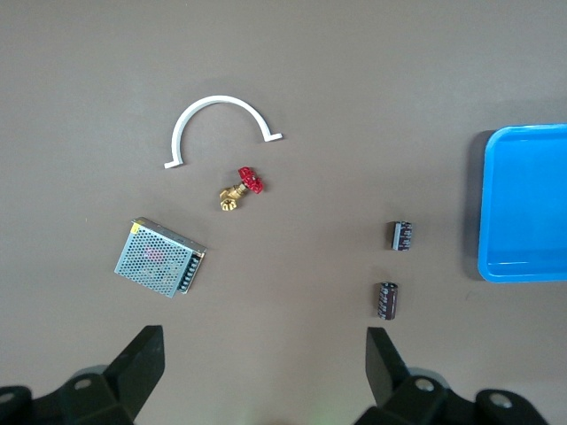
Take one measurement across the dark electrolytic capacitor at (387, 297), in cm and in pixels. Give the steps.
Real size ≈ 6.7 cm
Edge pixels: (386, 319), (389, 282)
Size in pixels = √((389 − 386)² + (319 − 282)²) = 37 px
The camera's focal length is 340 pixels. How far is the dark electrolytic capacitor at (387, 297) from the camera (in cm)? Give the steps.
Distance = focal length × real size / size in pixels = 340 × 6.7 / 37 = 61.6 cm
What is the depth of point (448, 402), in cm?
10.1
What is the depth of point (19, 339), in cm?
65.3
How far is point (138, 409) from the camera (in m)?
0.129
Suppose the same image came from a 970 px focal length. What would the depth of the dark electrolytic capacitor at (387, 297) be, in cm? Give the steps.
Distance = focal length × real size / size in pixels = 970 × 6.7 / 37 = 175.6 cm
